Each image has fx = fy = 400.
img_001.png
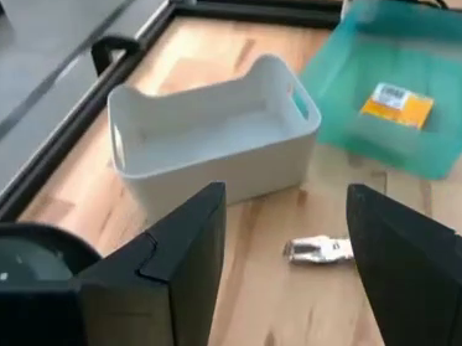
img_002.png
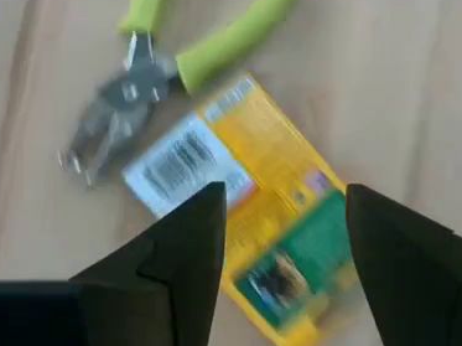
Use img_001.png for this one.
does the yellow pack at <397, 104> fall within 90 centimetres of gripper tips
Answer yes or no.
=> Yes.
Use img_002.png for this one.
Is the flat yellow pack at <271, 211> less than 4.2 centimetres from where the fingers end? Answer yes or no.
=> No.
